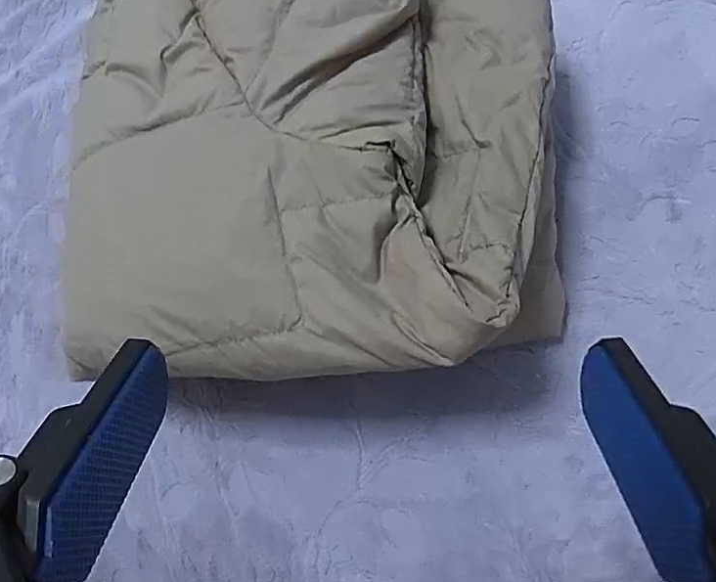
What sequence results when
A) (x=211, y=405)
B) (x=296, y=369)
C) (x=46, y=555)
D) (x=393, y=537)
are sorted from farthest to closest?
(x=211, y=405)
(x=393, y=537)
(x=296, y=369)
(x=46, y=555)

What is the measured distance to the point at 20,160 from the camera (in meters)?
0.470

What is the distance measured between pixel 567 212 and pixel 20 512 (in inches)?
13.13

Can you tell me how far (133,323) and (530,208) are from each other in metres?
0.198

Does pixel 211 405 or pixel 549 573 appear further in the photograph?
pixel 211 405

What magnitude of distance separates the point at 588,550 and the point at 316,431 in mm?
166

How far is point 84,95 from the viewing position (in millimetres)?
348

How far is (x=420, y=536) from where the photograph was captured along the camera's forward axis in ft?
1.011

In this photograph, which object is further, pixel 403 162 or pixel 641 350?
pixel 641 350

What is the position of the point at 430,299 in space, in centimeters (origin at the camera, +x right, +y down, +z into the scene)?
(2.9, 0.4, 24.2)

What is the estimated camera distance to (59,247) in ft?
1.430

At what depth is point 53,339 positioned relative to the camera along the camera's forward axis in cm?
41.3

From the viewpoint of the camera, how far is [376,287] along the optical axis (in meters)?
0.262

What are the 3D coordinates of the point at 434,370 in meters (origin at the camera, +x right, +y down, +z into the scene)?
(0.043, 0.046, 0.340)

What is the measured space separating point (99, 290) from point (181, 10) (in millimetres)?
182

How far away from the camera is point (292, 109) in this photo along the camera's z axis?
0.973ft

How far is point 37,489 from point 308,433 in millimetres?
274

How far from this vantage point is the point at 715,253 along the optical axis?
0.319 metres

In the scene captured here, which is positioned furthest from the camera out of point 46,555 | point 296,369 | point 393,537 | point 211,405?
point 211,405

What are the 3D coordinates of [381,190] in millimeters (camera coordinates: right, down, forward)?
(11, -45, 266)

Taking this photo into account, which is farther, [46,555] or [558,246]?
[558,246]

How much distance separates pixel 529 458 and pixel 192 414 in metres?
0.205

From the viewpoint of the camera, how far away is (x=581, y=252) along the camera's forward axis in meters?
0.338
